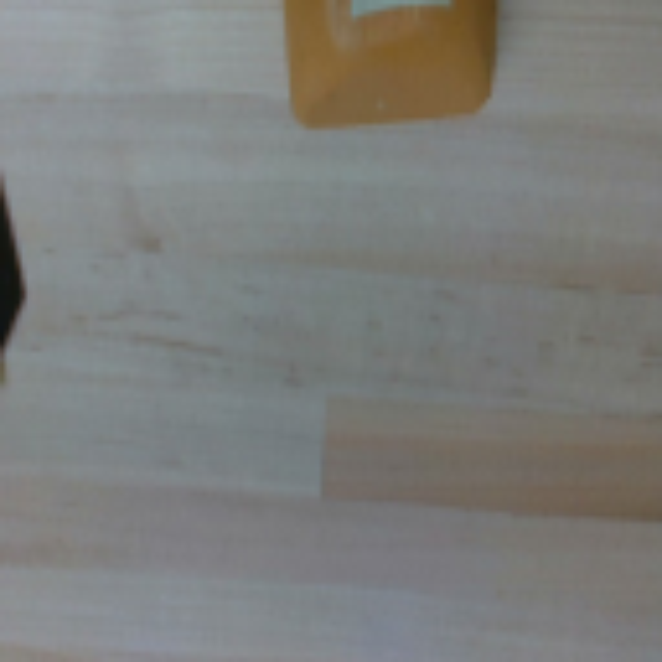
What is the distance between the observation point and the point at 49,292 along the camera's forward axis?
182 millimetres

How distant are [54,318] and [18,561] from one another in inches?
3.25

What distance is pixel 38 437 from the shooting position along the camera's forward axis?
8.03 inches

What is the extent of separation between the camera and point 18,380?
0.195 meters

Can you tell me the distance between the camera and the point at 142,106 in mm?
160

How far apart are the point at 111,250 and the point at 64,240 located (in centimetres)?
1.2

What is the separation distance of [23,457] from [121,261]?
0.223 ft

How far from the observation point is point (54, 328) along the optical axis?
0.187 m

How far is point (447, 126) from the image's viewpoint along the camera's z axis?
0.159m

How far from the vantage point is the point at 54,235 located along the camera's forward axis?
175 mm

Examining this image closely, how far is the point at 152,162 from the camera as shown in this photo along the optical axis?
0.165 metres

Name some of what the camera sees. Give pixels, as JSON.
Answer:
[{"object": "bread", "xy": [390, 59]}]

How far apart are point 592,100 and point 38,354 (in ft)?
0.528

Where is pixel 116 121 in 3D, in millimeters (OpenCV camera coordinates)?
(-54, -39, 161)

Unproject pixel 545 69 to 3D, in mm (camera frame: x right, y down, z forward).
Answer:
(51, -46, 154)
